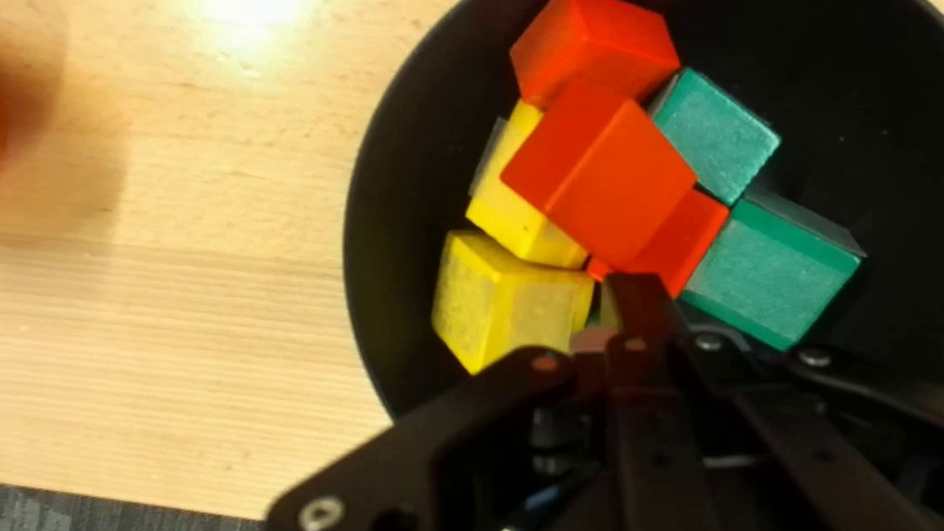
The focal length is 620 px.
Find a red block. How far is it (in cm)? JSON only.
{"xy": [594, 40], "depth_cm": 16.4}
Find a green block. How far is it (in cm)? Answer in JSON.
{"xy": [722, 140], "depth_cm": 18.5}
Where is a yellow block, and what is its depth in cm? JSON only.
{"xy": [511, 302], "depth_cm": 18.4}
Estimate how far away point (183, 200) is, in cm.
26.0
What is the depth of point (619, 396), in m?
0.10
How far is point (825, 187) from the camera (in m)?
0.20
